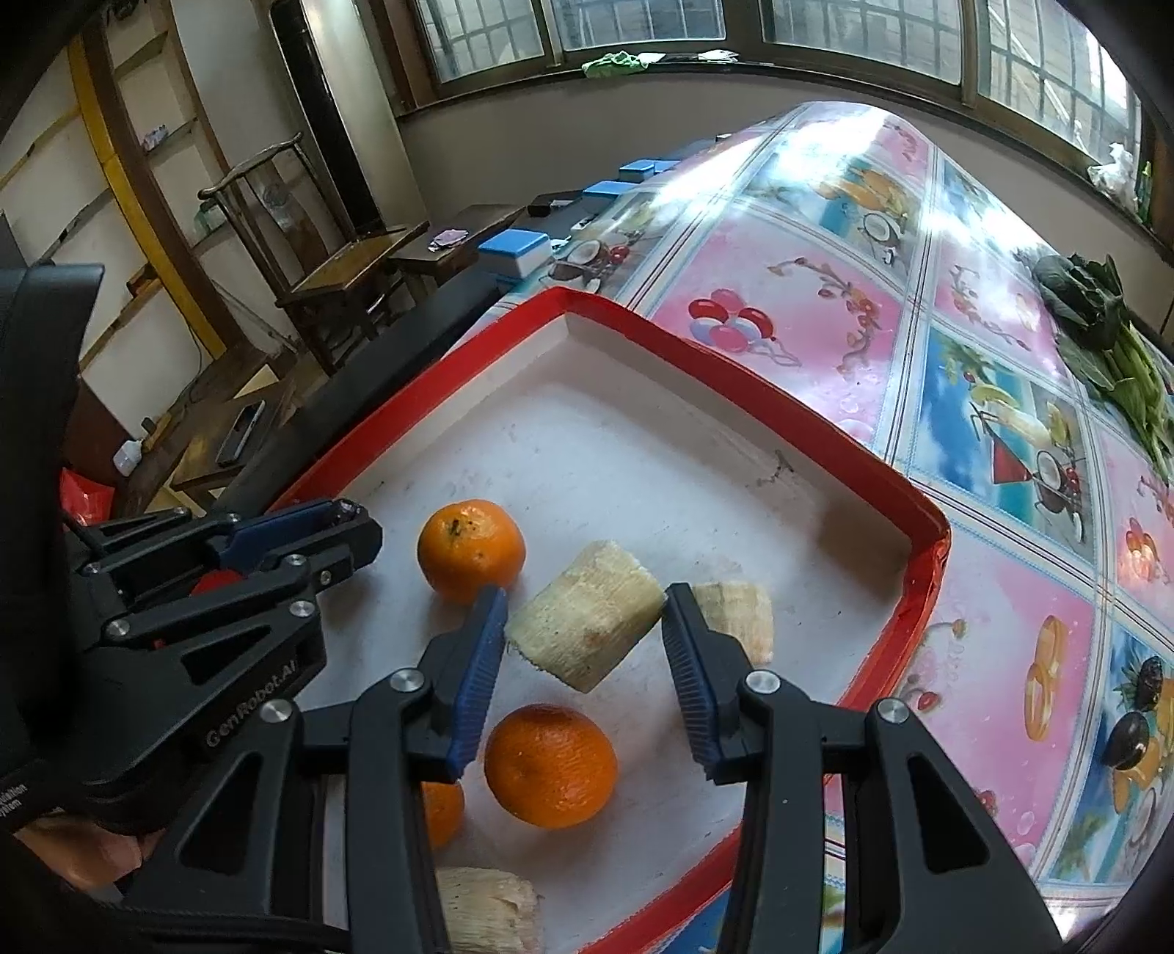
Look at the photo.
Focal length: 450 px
From this photo, how wide is the pale sugarcane chunk at column 577, row 630 in inches? Digits only. -> 1.4
Depth reading at the pale sugarcane chunk at column 577, row 630 in inches? Digits only. -> 4.0
